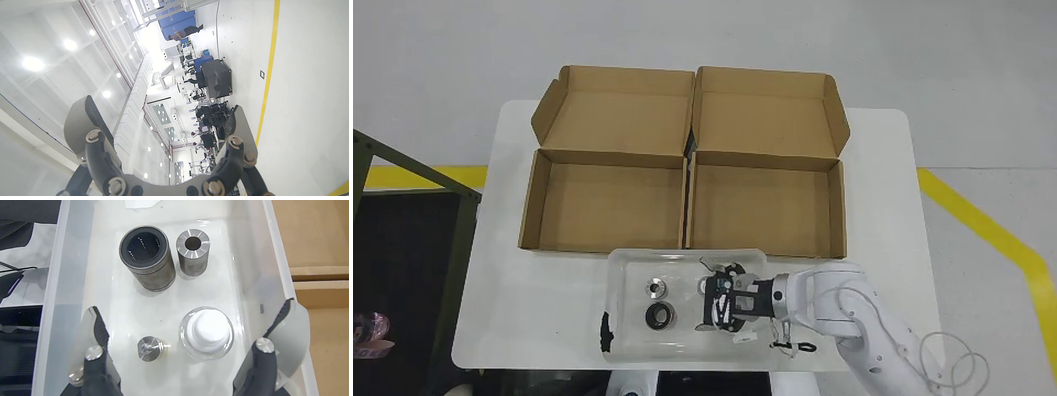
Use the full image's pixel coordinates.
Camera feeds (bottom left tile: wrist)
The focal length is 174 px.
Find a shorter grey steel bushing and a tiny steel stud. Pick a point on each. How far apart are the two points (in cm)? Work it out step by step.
Shorter grey steel bushing: pixel (194, 256), depth ≈ 18.8 cm
Tiny steel stud: pixel (150, 349), depth ≈ 16.9 cm
Difference in the image plane ≈ 10.4 cm
Depth difference = 18.8 − 16.9 = 1.9 cm
Total distance = √(difference in the image plane² + depth difference²) = √(10.4² + 1.9²) = 10.6 cm
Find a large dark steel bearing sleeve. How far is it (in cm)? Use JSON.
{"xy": [147, 261], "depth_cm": 16.9}
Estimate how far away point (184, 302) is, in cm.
22.9
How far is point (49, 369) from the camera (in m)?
0.125
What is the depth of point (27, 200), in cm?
27.1
